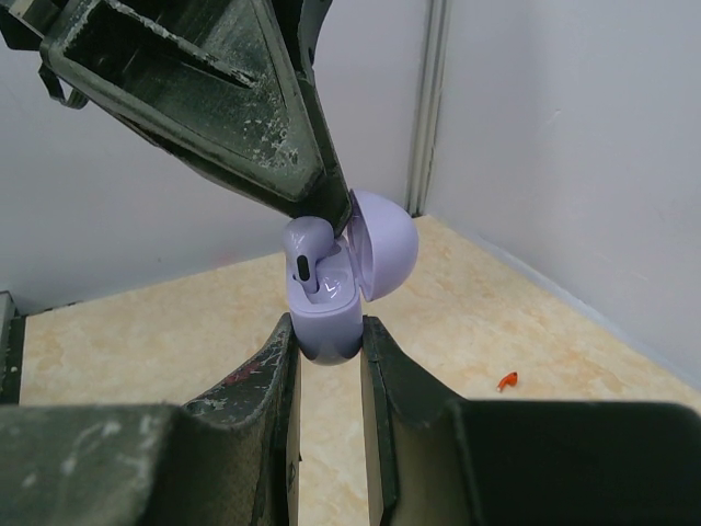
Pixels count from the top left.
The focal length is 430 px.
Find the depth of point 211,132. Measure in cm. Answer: Roughly 11.9 centimetres.
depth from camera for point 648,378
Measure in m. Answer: About 0.528 metres.
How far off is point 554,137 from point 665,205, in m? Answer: Straight line: 0.179 metres.
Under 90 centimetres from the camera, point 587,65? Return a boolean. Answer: true
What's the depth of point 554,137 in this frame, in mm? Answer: Estimated at 625 millimetres.
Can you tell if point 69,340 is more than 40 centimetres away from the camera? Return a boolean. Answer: true
